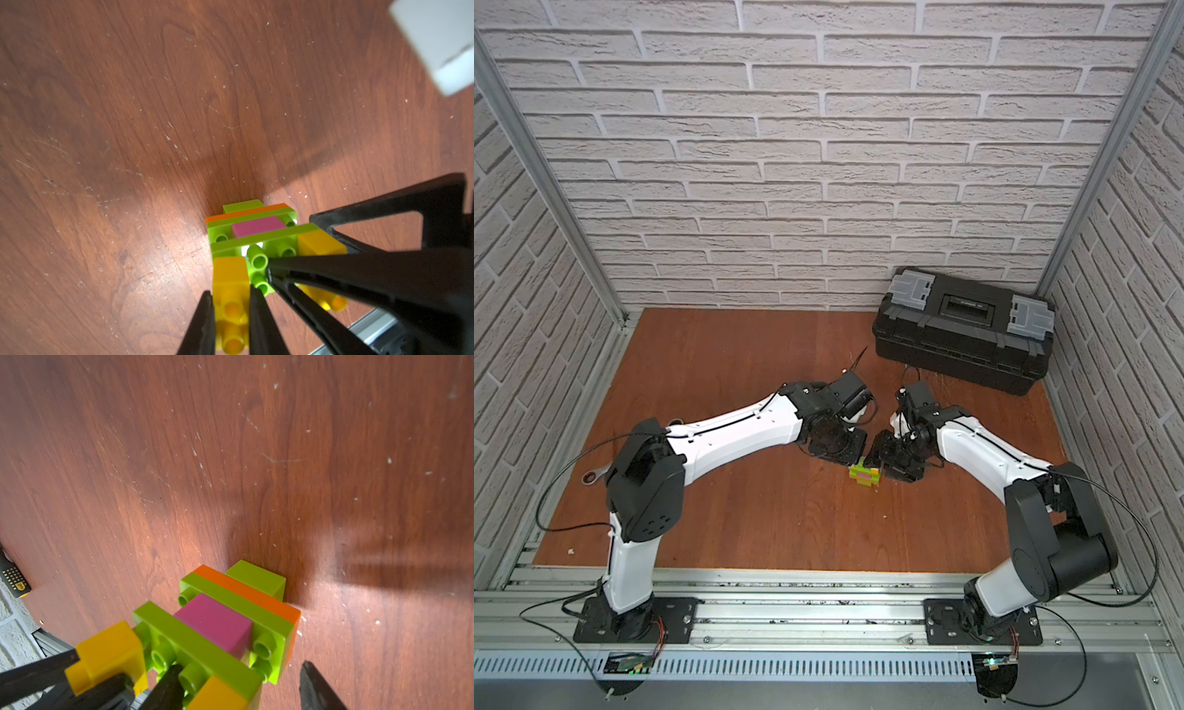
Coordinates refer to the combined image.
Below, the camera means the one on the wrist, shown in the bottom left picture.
| the pink block at column 215, row 623 ahead of fingertips along the gripper's pointing direction | 11mm. |
| lateral correction for the pink block at column 215, row 623 | Left by 13mm. |
| shift to point the gripper at the small lime-green brick at column 257, row 577 | Right by 7mm, up by 17mm. |
